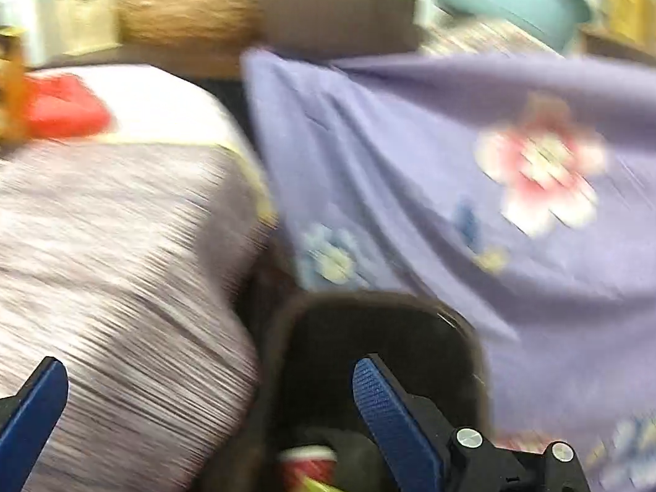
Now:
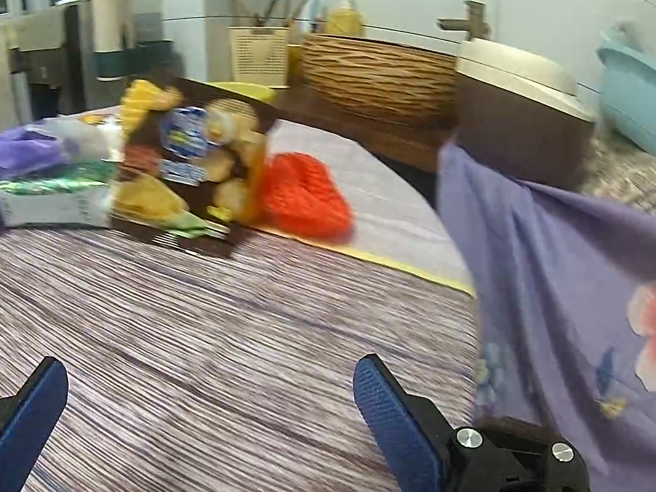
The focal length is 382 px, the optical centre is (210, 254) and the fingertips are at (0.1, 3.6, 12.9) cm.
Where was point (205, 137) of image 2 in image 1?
out of view
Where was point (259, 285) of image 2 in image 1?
[13, 179]
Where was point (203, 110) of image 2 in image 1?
out of view
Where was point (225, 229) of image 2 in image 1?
out of view
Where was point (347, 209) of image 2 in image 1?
[101, 107]
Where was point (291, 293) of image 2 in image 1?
[37, 178]
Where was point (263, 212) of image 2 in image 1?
[27, 126]
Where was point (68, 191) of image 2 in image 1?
out of view
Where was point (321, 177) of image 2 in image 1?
[74, 86]
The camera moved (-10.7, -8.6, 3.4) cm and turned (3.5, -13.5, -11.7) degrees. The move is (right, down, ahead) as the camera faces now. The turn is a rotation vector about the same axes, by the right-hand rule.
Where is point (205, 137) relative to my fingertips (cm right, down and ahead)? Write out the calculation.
In image 1: out of view, so can't triangulate
Estimated depth ≈ 25.8 cm
Right of the camera ≈ -0.4 cm
Down from the camera ≈ -8.2 cm
Offset = (right, down, depth) − fingertips = (-0.4, -8.2, 25.8) − (0.1, 3.6, 12.9) = (-0.5, -11.8, 12.9) cm
Is that point where the fingertips would close? no
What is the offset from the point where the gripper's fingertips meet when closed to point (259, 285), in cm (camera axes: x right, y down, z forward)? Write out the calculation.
In image 1: (13, 179)
Lens distortion: too large to triangulate
Estimated depth ≈ 25.9 cm
Right of the camera = (x − centre x) × depth ÷ focal length = (259 − 210) × 25.9 ÷ 382 = 3.3 cm
Down from the camera = (y − centre y) × depth ÷ focal length = (285 − 254) × 25.9 ÷ 382 = 2.1 cm
Offset = (right, down, depth) − fingertips = (3.3, 2.1, 25.9) − (0.1, 3.6, 12.9) = (3.2, -1.5, 13.0) cm
Is that point where the fingertips would close? no
